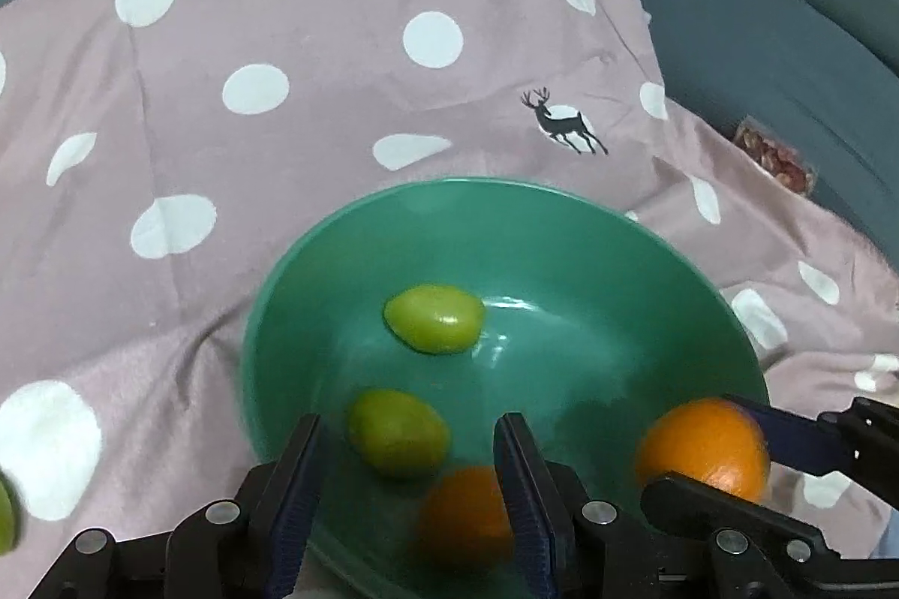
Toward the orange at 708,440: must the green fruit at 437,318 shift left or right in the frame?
right

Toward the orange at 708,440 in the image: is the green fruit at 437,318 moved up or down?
down

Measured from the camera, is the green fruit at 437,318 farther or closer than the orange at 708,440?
farther

